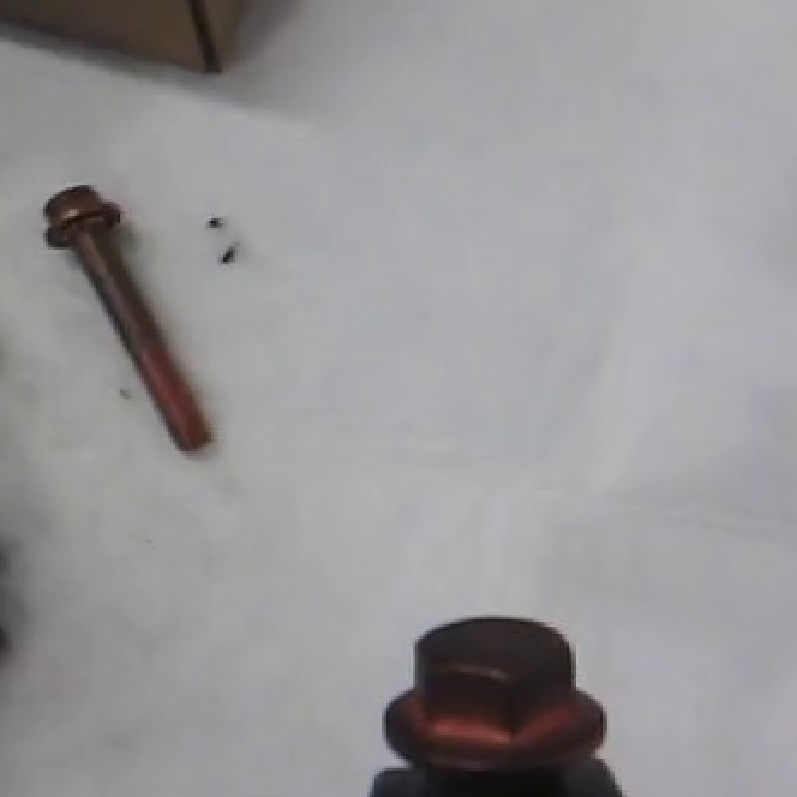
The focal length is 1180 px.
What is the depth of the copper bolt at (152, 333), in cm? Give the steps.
Physical size: about 6.4 cm
Edge pixels: (63, 193), (206, 418)
Size in the image = sqrt((206 - 63)^2 + (418 - 193)^2) = 267 px
Depth = focal length * physical size / size in the image = 1180 * 6.4 / 267 = 28.3 cm
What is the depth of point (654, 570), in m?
0.300
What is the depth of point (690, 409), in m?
0.304
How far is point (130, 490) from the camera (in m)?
0.295
